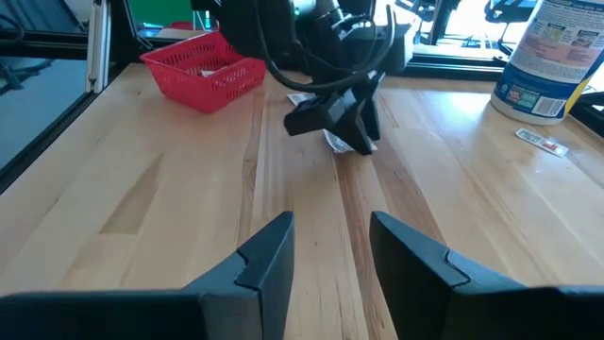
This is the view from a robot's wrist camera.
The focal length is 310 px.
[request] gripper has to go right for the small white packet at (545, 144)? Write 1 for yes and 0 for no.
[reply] 1
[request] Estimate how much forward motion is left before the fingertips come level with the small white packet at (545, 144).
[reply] about 308 millimeters
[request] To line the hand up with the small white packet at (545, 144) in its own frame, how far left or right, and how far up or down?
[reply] right: 316 millimeters / down: 57 millimeters
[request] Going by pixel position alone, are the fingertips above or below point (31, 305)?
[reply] above
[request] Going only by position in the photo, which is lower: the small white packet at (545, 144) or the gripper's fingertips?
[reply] the gripper's fingertips
